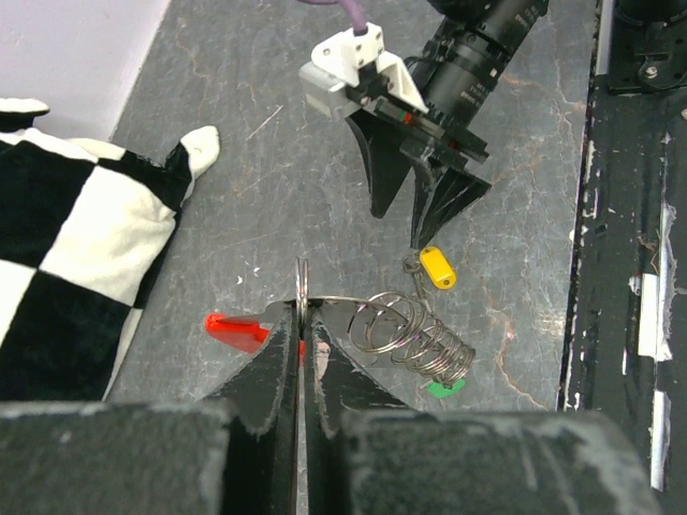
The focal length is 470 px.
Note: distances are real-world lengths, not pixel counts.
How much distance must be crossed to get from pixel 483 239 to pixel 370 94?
0.777ft

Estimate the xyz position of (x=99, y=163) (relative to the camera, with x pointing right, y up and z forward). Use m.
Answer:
(-0.296, 0.114, 0.540)

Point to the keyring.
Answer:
(437, 268)

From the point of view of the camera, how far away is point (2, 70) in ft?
2.06

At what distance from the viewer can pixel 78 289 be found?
0.49m

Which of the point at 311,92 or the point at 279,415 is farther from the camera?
the point at 311,92

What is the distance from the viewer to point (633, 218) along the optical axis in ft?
1.41

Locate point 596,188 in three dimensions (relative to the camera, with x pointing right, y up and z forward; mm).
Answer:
(234, 64, 449)

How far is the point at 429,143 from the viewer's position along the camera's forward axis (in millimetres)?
309

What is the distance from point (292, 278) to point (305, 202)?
0.10 metres

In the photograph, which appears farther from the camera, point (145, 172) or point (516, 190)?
point (145, 172)

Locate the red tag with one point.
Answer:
(234, 329)

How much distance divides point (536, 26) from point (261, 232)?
1.295 ft

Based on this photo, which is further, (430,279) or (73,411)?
(430,279)

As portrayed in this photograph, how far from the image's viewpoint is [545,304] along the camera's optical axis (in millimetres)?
428

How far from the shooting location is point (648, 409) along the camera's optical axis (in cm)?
37.4

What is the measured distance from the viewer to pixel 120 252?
53.6 centimetres

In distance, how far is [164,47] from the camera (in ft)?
2.63

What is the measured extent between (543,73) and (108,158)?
0.53 meters
